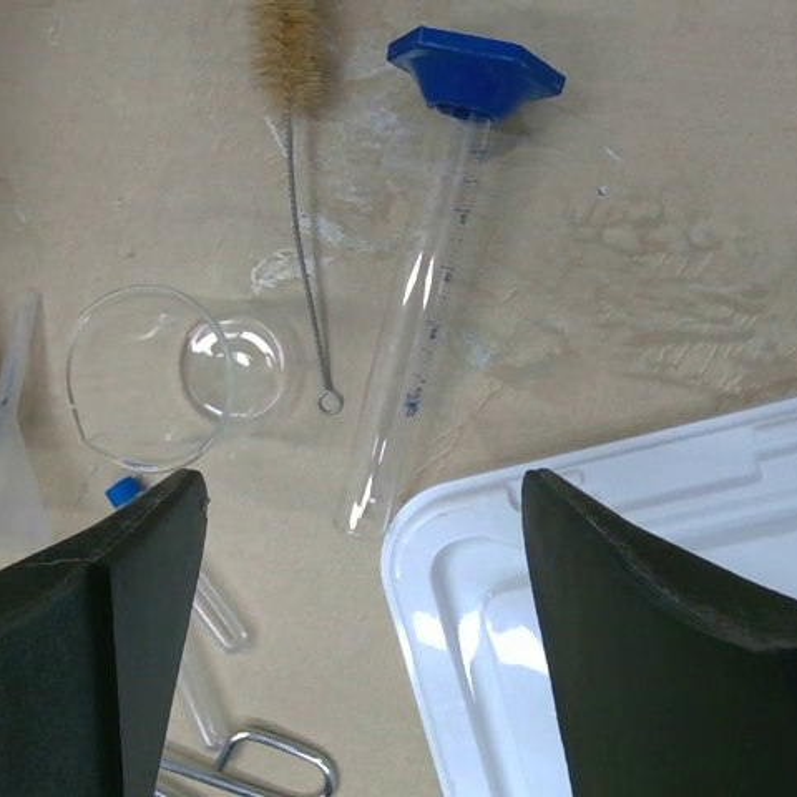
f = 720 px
[request] I need the distance from the fingertips to the thin brush at (291,70). Use meters. A rough figure will do.
[reply] Roughly 0.18 m.
